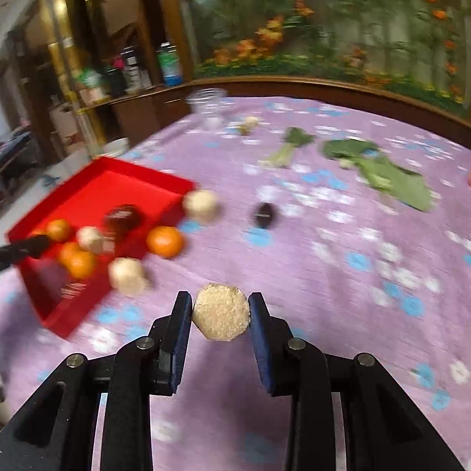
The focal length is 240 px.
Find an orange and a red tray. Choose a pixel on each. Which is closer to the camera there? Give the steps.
Orange: at (164, 241), depth ≈ 23.4 cm
Red tray: at (106, 184), depth ≈ 37.1 cm
Comparison: 23.4 < 37.1
Closer to the camera: orange
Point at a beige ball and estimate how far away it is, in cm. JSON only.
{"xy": [221, 312], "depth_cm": 10.3}
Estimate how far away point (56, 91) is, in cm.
309.7
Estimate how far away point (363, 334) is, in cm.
15.4
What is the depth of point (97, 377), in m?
0.06
